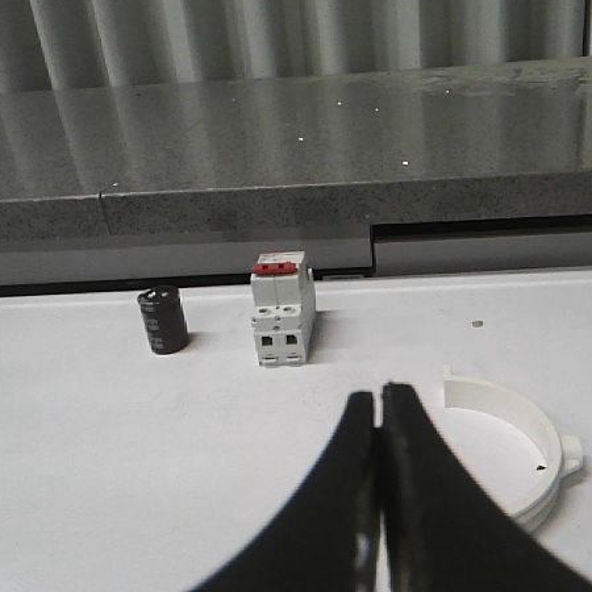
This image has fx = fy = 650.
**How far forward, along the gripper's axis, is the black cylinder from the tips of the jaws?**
~13.6 inches

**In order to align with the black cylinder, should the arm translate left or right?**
left

